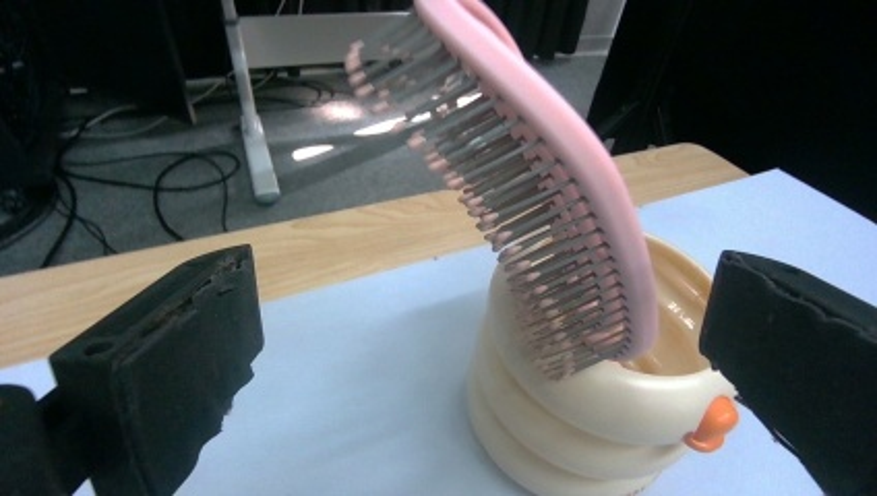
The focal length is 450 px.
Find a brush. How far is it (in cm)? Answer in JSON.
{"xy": [439, 69], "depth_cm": 7.9}
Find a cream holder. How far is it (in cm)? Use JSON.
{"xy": [582, 435], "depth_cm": 16.5}
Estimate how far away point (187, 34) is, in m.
1.646
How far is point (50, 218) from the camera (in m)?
1.201
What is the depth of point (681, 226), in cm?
37.8
